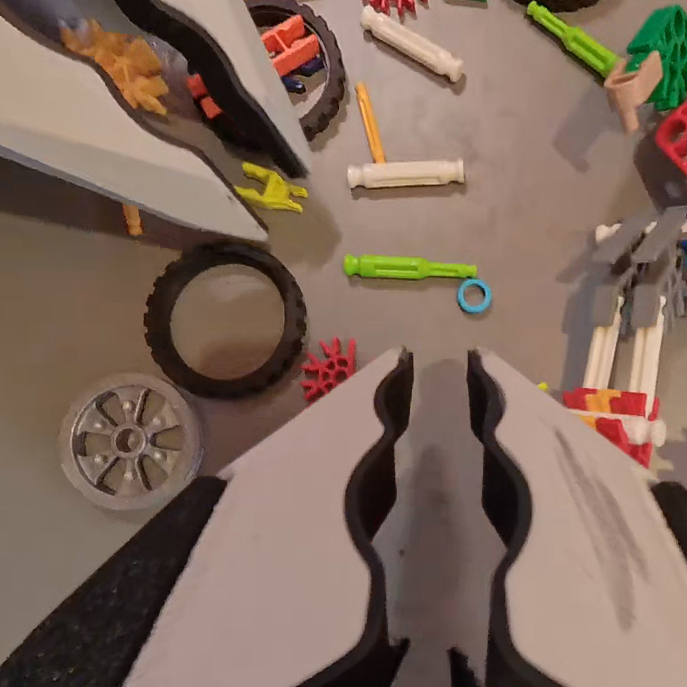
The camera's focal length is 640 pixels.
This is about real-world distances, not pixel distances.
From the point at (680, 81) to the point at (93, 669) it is 18.5 cm.
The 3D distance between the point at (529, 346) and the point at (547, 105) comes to 7.2 cm.
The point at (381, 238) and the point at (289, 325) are 3.7 cm apart.
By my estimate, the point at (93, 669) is 6.9 cm from the camera.
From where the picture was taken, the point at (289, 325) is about 18.5 cm away.
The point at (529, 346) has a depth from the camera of 17.7 cm.
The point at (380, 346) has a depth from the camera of 18.6 cm.
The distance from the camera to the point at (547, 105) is 19.1 cm.
